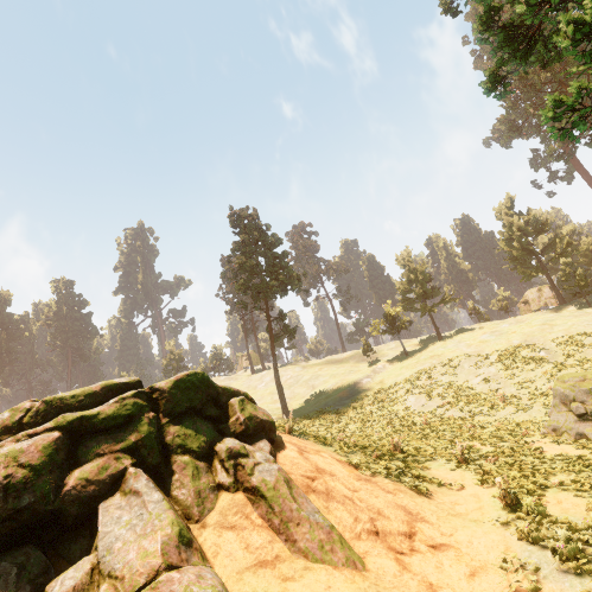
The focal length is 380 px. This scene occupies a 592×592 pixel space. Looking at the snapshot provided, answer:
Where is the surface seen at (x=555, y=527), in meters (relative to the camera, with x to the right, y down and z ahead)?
(6.70, 5.91, 10.02)

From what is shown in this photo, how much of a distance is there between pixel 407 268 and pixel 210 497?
47489 millimetres

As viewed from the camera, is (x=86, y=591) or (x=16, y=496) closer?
(x=86, y=591)

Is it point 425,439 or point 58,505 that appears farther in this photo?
point 425,439

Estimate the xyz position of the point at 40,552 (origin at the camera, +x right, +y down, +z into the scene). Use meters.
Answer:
(-5.39, 5.40, 8.45)

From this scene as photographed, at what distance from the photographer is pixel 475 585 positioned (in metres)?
8.79

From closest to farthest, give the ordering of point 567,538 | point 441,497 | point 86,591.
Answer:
point 86,591 → point 567,538 → point 441,497

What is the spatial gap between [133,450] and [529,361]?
2969cm

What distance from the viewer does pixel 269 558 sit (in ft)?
28.3

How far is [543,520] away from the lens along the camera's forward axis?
10401mm

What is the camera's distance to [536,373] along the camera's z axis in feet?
90.1

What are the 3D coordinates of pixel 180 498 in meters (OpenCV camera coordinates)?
(-2.81, 4.93, 9.65)

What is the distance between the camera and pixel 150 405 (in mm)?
10800

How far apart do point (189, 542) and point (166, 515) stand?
72 cm

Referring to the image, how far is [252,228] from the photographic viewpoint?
141 ft

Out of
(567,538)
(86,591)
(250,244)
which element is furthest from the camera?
(250,244)

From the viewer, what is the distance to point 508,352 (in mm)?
32619

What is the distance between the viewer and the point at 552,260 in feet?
153

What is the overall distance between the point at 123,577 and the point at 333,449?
28.4 ft

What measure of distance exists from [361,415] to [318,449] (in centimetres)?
1959

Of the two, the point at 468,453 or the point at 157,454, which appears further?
the point at 468,453

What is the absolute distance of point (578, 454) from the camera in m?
14.7

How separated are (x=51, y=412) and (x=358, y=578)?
8514mm
